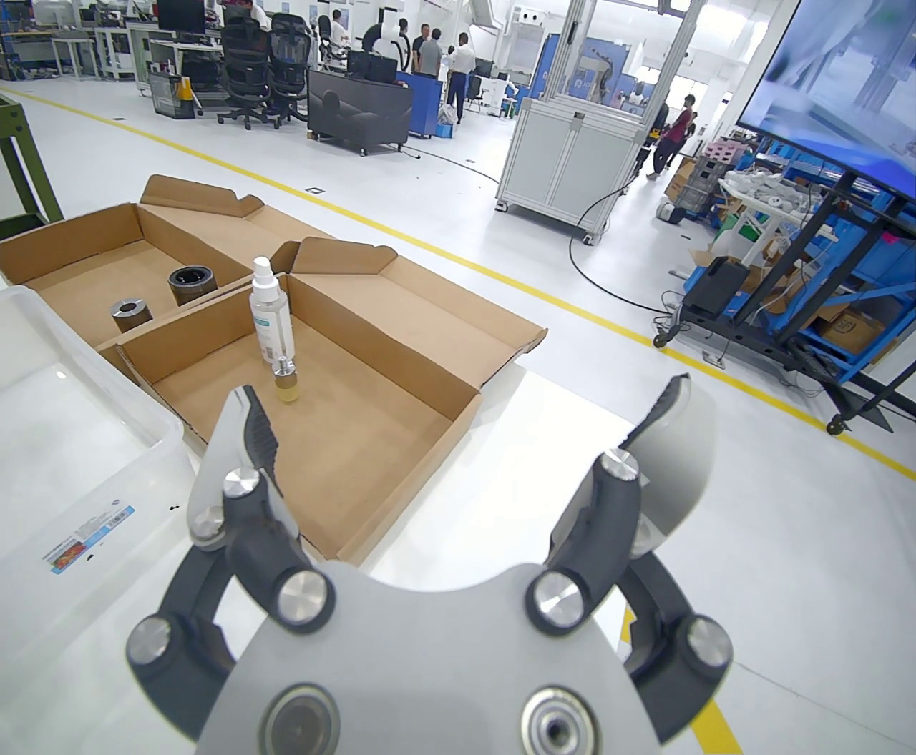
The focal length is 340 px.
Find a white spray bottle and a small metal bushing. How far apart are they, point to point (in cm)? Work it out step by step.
White spray bottle: pixel (268, 299), depth ≈ 37.0 cm
Small metal bushing: pixel (192, 282), depth ≈ 44.1 cm
Offset across the image ≈ 14.5 cm
Depth offset = 44.1 - 37.0 = 7.1 cm
Total distance = √(offset across the image² + depth offset²) = √(14.5² + 7.1²) = 16.1 cm
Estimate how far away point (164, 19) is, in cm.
328.1
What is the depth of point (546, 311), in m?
1.81
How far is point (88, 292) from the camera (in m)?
0.46
